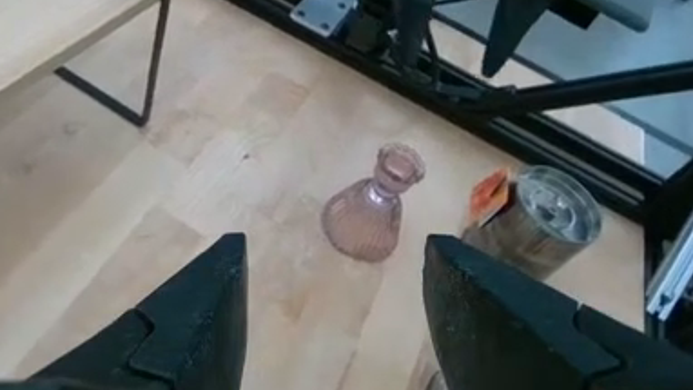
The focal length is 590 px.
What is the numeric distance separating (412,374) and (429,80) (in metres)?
0.334

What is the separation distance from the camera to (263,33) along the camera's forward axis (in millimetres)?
641

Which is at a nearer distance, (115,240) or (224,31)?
(115,240)

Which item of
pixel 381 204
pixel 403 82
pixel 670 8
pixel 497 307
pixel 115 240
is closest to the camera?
pixel 497 307

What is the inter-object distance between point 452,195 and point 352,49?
0.197 meters

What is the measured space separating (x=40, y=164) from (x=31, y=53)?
0.155 meters

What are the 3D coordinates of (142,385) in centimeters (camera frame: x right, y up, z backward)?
(-2.0, -1.8, -5.6)

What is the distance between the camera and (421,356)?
471 mm

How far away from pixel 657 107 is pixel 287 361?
2513 mm

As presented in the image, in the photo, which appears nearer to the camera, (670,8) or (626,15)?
(626,15)

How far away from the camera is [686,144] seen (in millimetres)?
2428

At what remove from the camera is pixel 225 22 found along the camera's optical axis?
2.061 ft

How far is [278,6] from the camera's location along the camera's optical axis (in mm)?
657

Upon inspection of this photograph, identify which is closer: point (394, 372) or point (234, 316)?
point (234, 316)

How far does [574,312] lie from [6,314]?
0.389 metres

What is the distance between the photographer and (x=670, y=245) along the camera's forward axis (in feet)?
2.154

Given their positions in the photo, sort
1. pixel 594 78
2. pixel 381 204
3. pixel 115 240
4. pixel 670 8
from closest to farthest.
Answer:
pixel 115 240, pixel 381 204, pixel 594 78, pixel 670 8

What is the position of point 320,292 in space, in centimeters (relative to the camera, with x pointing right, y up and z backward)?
(-2.2, -7.6, -47.0)

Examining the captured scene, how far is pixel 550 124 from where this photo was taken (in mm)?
688

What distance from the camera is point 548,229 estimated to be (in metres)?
0.478

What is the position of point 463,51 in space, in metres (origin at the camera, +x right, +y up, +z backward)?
(0.146, 0.183, -0.757)

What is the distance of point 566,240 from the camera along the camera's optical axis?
47.8 centimetres

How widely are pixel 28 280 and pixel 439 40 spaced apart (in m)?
0.560
